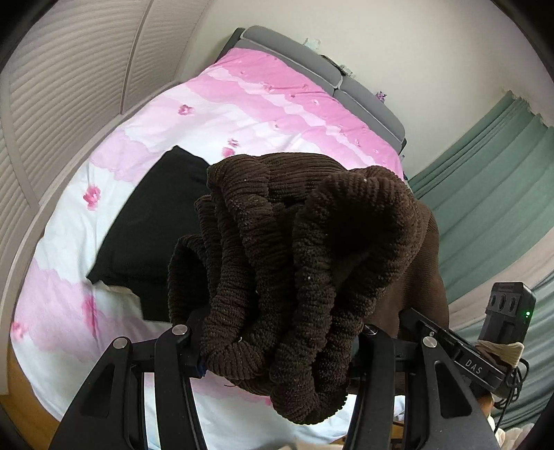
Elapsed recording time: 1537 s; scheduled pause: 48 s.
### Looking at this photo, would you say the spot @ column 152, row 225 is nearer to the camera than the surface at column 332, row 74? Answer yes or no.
yes

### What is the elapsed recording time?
1537 s

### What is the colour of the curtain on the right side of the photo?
The curtain is a muted grey-green.

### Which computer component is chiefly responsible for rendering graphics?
The graphics processing unit (GPU).

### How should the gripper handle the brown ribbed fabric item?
It should grasp a thick fold of the fabric firmly and lift it slowly so that it does not slip or snag.

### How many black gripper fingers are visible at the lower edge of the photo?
Two black gripper fingers are visible at the lower edge.

